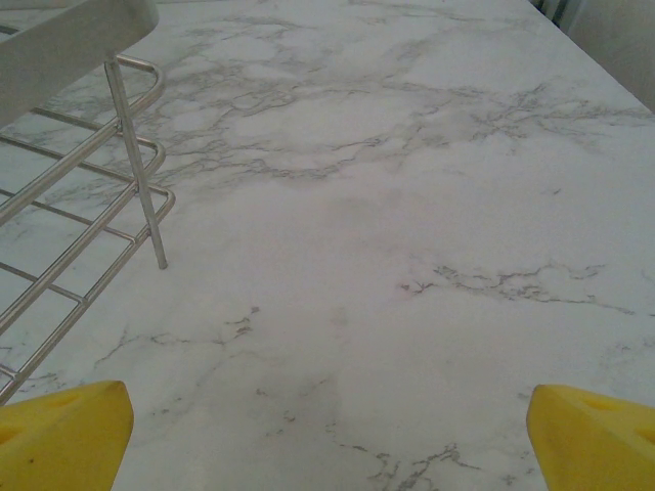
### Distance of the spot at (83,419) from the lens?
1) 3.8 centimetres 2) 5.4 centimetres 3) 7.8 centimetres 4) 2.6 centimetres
3

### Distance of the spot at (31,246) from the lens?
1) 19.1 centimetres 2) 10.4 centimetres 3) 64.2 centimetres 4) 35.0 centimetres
1

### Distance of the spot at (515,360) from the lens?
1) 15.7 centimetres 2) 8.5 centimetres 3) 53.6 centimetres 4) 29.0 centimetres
1

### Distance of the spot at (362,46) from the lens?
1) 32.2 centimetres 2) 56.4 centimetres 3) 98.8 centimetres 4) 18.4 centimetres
1

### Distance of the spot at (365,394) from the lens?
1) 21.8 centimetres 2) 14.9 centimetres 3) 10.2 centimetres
2

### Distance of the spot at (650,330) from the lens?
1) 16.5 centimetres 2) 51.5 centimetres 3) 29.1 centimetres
1

